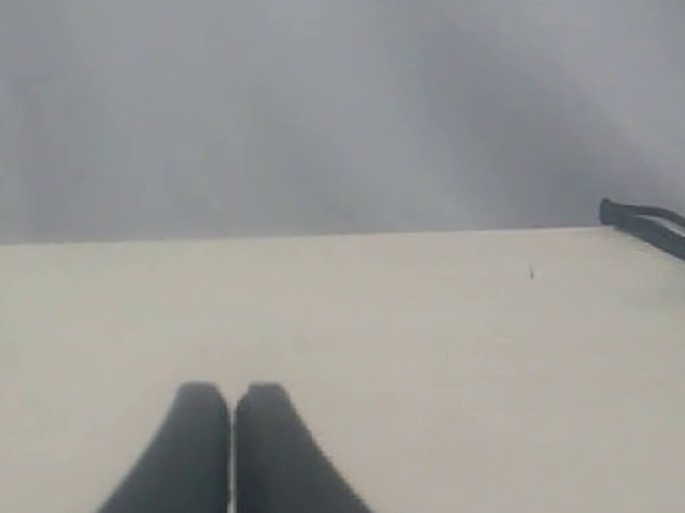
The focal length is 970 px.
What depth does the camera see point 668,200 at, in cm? 101.9 cm
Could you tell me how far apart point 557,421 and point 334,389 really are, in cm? 11.5 cm
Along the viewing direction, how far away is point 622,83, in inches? 38.3 in
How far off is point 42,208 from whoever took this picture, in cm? 98.2 cm
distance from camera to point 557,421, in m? 0.513 m
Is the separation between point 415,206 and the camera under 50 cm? No
